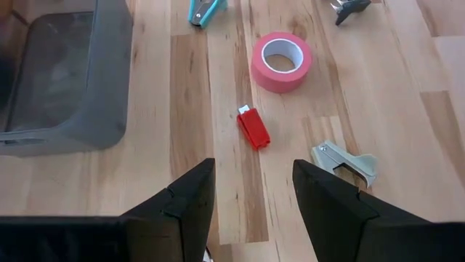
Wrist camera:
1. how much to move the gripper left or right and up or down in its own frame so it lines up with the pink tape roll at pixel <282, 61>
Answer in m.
Right by 0.045 m and up by 0.041 m
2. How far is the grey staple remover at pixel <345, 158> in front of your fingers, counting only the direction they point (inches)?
3.8 in
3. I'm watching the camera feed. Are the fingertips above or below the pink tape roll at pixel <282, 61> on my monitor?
Below
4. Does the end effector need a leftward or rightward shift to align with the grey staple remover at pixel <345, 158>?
Right
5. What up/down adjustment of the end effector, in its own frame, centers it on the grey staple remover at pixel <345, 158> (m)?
Down by 0.038 m
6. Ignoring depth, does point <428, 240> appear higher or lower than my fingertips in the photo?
Lower
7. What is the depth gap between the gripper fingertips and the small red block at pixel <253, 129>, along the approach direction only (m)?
0.114 m
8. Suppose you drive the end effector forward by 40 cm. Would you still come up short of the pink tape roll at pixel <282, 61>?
No
